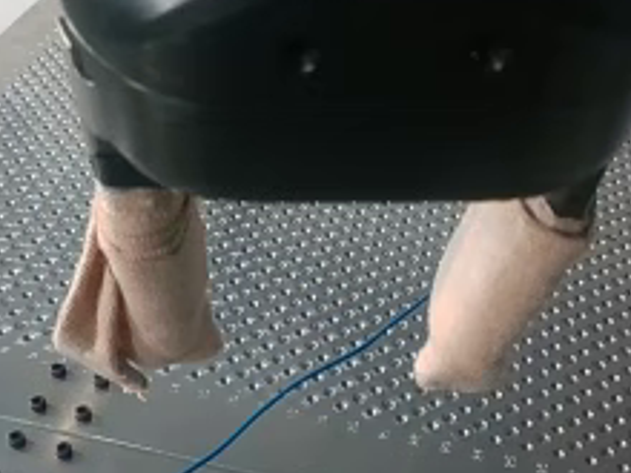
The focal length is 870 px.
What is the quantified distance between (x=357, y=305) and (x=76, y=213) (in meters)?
0.24

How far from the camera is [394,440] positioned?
21.69 inches

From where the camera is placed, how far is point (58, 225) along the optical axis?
687mm

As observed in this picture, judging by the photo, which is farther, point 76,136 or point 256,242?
point 76,136

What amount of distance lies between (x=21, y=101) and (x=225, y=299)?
0.34 m

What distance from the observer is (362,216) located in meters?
0.74

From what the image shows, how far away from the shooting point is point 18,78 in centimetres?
87.0

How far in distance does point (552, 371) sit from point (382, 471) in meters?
0.16

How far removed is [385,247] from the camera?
2.325ft

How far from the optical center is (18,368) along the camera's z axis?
56.2cm

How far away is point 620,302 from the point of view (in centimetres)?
68.3

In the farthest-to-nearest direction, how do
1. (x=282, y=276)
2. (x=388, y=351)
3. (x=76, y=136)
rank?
(x=76, y=136)
(x=282, y=276)
(x=388, y=351)

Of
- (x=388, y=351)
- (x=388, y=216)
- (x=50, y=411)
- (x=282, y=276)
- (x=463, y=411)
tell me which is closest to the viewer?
(x=50, y=411)

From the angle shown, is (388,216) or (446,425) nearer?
(446,425)

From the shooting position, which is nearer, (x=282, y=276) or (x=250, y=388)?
(x=250, y=388)

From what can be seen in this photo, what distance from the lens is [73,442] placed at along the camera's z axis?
51.9 centimetres

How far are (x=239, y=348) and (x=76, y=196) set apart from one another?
0.22m

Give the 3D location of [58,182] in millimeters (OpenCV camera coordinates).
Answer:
(-218, -46, 735)

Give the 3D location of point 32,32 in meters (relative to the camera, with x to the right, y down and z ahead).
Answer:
(-0.309, -0.222, 0.954)

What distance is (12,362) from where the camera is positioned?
22.30 inches

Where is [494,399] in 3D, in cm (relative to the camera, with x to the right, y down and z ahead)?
(12.0, 11.0, 58.7)

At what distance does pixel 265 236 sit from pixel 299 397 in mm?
173

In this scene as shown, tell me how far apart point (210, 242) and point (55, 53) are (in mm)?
359
